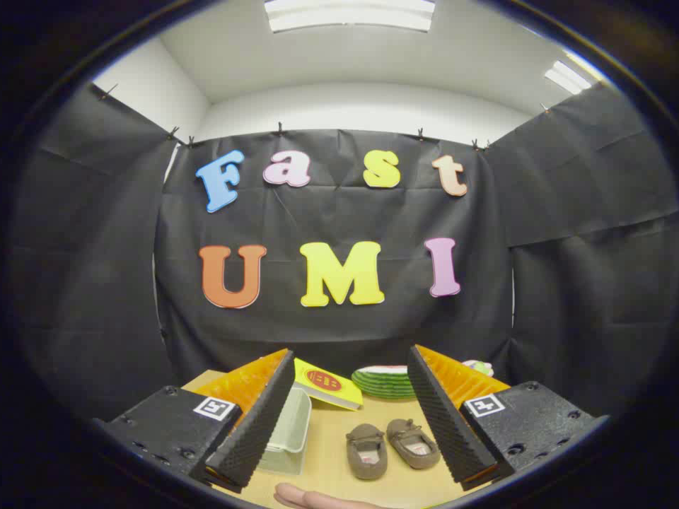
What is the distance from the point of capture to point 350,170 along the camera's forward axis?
1155 mm

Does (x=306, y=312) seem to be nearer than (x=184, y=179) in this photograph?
Yes

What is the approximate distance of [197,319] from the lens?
89.4cm

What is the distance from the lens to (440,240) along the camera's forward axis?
1061mm

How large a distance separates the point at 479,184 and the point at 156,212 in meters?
1.85

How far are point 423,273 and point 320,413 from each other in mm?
800

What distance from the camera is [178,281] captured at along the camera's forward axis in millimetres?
926

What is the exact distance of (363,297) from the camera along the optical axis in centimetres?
99.3

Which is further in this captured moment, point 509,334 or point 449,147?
point 449,147

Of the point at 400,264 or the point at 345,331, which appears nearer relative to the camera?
the point at 345,331

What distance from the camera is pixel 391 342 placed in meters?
0.95

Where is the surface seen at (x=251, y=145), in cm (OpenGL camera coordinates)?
(-53.3, 75.2, -118.3)

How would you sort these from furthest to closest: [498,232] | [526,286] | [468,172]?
[468,172], [498,232], [526,286]

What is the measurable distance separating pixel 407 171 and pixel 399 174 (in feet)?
0.20

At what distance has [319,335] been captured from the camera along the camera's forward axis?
0.93 m

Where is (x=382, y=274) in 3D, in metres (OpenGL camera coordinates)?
(0.195, -0.103, -1.024)

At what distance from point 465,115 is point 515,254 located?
1468mm

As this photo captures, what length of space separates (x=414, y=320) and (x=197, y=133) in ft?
7.12

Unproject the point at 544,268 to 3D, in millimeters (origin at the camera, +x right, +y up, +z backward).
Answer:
(996, -62, -796)

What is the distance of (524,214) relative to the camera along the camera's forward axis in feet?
3.07

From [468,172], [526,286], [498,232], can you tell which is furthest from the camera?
[468,172]

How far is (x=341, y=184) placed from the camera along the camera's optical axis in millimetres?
1135

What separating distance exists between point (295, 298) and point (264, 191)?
63.4 cm
